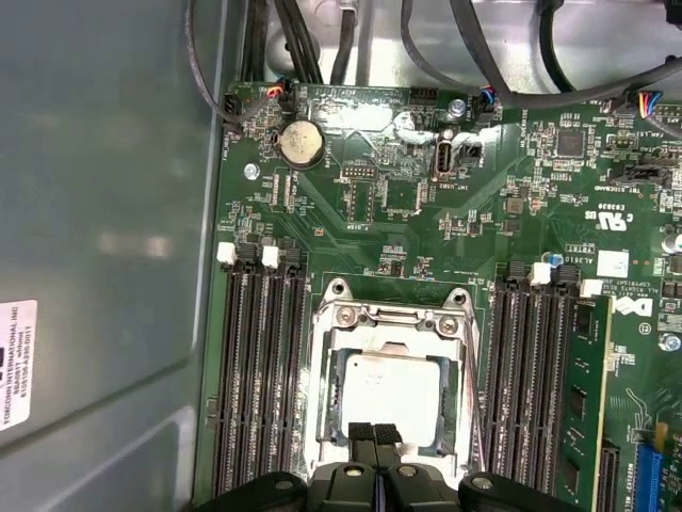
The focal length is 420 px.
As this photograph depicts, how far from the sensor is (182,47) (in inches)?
6.54

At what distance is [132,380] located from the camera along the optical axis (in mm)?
150

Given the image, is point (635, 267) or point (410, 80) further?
point (410, 80)

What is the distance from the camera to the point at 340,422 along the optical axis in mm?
190

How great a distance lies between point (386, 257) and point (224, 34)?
131 mm

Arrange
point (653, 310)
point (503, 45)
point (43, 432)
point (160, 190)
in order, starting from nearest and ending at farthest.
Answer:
point (43, 432)
point (160, 190)
point (653, 310)
point (503, 45)

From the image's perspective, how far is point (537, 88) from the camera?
0.204 metres

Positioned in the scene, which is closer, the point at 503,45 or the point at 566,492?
the point at 566,492

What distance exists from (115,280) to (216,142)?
0.092 metres

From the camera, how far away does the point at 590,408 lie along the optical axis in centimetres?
16.3

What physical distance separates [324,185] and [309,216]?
16 mm

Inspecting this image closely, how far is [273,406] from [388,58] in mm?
181

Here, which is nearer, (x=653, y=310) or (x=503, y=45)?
(x=653, y=310)

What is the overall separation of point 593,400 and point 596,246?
6.8 centimetres

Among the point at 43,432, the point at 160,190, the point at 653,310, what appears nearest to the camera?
the point at 43,432

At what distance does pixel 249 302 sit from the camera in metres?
0.199

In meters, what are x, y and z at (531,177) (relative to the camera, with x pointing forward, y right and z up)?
(0.191, 0.087, 0.039)

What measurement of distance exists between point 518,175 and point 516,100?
0.107 feet

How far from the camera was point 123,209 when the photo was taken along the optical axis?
137mm

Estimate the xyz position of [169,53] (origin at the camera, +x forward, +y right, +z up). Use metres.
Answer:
(0.157, -0.063, 0.078)

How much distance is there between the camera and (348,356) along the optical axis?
0.191 meters

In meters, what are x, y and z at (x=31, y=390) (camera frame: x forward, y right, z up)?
(0.105, -0.077, -0.032)

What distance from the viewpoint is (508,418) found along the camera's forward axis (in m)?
0.189
